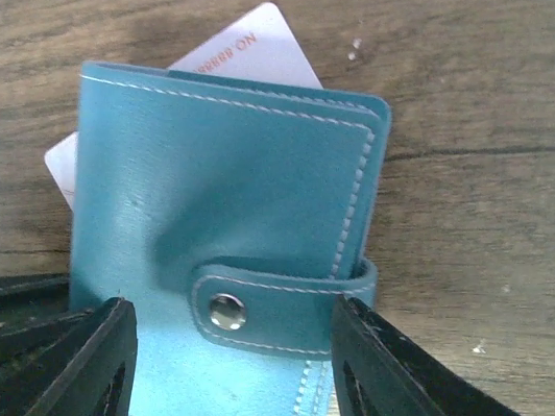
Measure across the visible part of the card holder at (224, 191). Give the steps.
Actual span ~ 7.9 cm
Edge pixels: (72, 240), (374, 266)
Apparent span = sqrt((374 - 72)**2 + (266 - 240)**2) = 303 px
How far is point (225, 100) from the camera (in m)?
0.093
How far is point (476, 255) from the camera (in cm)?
10.3
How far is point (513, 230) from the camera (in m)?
0.100
